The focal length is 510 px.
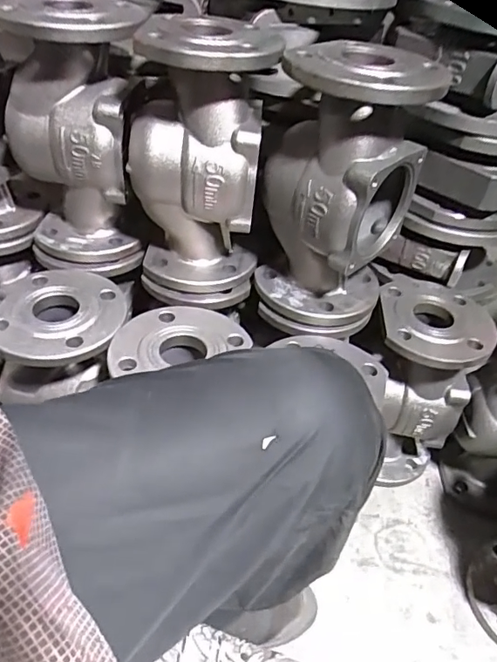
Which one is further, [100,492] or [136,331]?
[136,331]

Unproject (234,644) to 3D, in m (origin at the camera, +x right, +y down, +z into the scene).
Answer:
(-0.011, 0.255, 0.416)

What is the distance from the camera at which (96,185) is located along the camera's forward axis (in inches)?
23.82

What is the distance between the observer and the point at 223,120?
1.746 ft

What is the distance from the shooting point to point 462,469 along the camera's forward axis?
0.785 meters

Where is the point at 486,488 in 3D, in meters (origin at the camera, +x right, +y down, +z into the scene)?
(0.350, 0.232, 0.754)

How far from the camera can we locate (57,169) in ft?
1.954

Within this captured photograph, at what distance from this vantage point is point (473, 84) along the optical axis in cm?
55.2

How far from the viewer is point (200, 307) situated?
627mm

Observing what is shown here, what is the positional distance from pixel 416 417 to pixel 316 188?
0.343 m

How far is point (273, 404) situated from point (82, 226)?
1.583ft

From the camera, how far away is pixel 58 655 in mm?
199

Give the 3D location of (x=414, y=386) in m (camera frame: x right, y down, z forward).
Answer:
(0.216, 0.072, 0.665)

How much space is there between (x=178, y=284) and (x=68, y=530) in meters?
0.398

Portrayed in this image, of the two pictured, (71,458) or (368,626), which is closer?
(71,458)

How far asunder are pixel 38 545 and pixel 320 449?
14.7 cm

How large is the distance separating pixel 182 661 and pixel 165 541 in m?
0.201

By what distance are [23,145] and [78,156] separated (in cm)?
7.2

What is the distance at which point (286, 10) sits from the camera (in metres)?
0.549

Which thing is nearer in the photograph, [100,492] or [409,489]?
[100,492]

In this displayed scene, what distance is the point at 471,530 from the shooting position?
71.4cm

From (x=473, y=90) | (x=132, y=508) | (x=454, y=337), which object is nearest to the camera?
(x=132, y=508)

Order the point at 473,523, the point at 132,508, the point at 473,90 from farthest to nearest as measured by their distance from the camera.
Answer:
the point at 473,523
the point at 473,90
the point at 132,508
